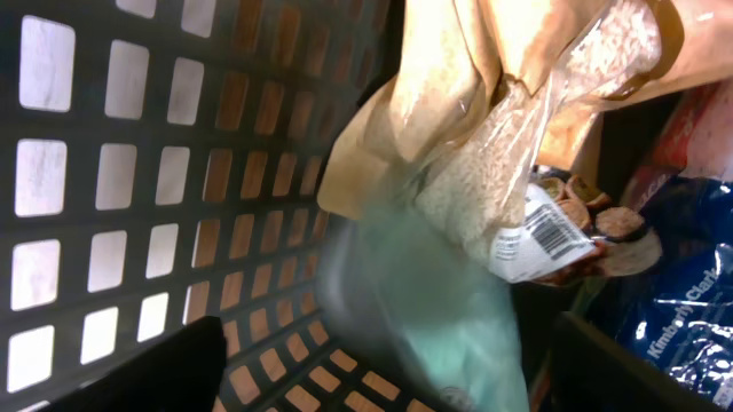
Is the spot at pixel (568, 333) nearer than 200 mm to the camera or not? Yep
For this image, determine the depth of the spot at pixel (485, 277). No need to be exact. Around 18 cm.
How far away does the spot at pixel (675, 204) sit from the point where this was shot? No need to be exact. Depth: 14 cm.
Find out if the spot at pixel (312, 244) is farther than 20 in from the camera Nope
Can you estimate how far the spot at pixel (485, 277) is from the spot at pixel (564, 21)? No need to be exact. The distance is about 11 cm.
